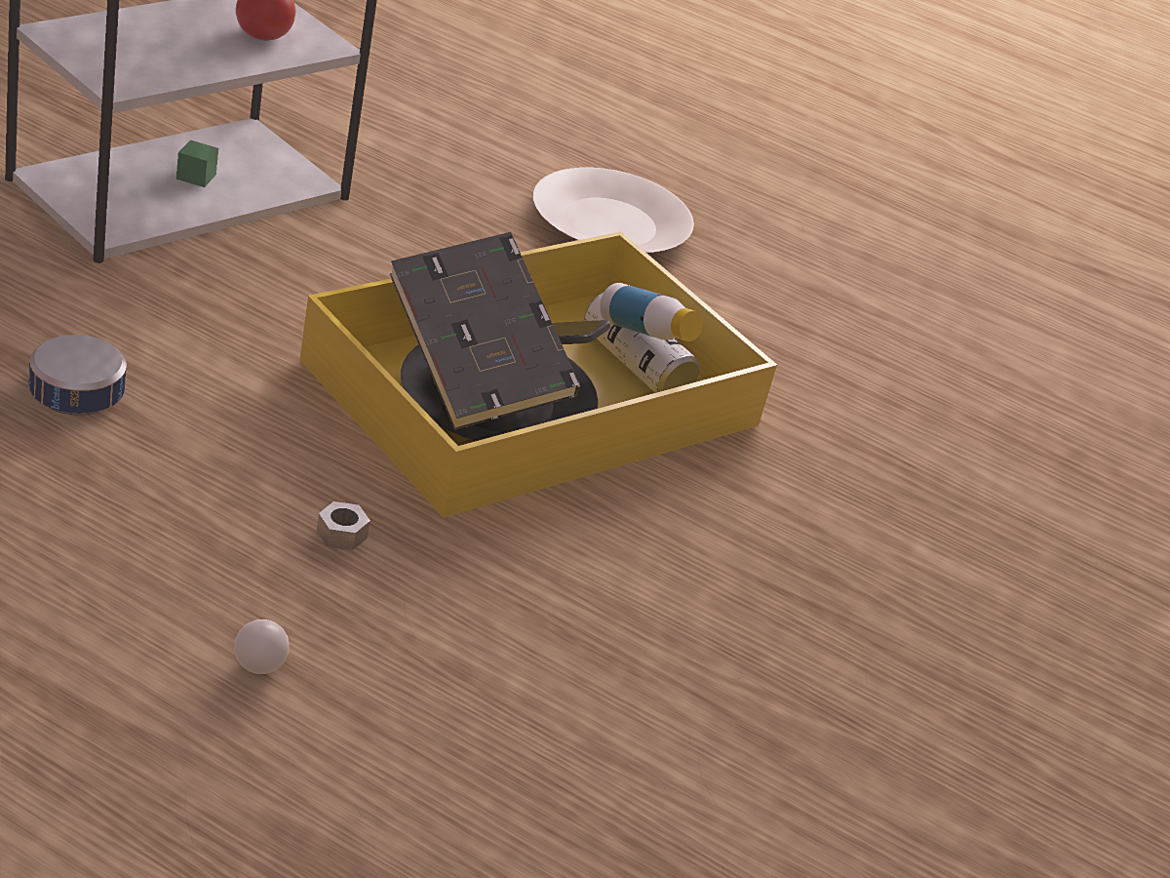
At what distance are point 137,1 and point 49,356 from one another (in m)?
0.843

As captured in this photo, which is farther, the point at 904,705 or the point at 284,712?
the point at 904,705

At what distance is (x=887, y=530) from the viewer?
1.854 metres

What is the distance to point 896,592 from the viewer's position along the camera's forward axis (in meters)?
1.779

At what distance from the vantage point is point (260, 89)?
221.6 centimetres

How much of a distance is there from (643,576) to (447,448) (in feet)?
0.683

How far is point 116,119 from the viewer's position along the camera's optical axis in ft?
7.213

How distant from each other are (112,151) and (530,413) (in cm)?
59.2

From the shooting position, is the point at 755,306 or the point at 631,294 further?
the point at 755,306

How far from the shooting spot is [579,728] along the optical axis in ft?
5.108

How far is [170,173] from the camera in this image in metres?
2.104

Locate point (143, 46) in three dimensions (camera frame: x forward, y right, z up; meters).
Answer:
(1.970, -0.447, 0.397)

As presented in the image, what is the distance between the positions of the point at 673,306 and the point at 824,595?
32.4cm

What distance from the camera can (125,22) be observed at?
2004 millimetres

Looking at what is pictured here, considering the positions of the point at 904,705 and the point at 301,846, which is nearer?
the point at 301,846

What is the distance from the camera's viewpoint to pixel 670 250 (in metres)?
2.205

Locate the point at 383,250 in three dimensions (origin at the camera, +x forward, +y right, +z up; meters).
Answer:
(2.084, -0.216, 0.202)
